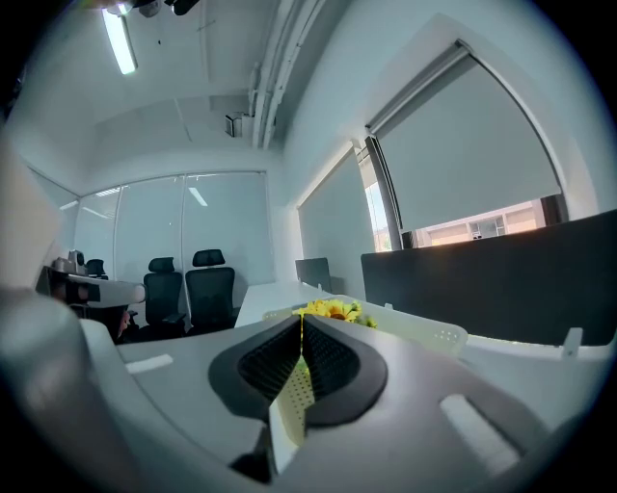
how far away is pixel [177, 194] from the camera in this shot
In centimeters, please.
150 centimeters
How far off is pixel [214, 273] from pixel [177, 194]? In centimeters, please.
123 centimeters
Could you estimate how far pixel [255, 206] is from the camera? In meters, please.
1.84 meters
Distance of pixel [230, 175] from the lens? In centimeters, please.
177 centimeters
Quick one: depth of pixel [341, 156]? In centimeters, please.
96 centimeters
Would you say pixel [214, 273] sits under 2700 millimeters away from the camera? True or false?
true
